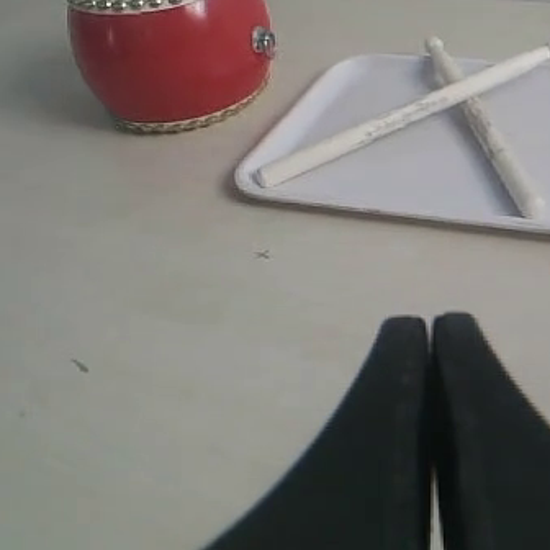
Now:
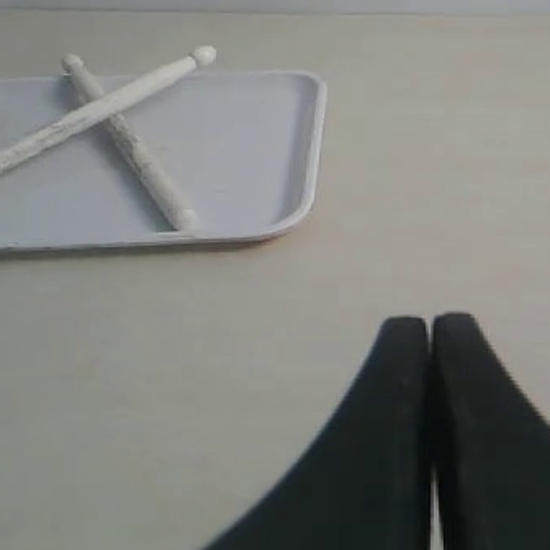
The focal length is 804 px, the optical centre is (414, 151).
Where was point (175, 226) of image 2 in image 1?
[525, 213]
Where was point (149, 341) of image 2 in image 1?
[497, 321]
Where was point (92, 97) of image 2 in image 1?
[452, 79]
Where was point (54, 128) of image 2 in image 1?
[419, 105]
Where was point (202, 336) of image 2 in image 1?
[548, 327]
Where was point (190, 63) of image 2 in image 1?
[545, 53]
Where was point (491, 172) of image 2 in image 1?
out of view
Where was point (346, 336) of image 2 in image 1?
out of view
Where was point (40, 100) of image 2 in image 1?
[403, 77]
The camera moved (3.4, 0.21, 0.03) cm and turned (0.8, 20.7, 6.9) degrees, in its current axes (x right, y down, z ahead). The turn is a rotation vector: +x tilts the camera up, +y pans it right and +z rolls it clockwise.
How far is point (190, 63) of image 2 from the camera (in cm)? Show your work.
Same point in image 1: (545, 53)
Lens distortion: small
With the camera's turn undone = (545, 53) rotated by (-0.8, -20.7, -6.9) degrees = (240, 66)
Disparity in x = 240 − 190 = 50 px
Pixels from centre = 240 − 414 = -174 px
Depth = (focal length × move right − pixels from centre × move ahead) / disparity = (804 × 3.4 − (-174) × 0.03) / 50 = (2733.6 − (-5.22)) / 50 = 2738.82 / 50 = 54.8 cm
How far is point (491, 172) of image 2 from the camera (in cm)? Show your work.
Same point in image 1: out of view, so can't triangulate
Depth by eye ≈ 49.6 cm
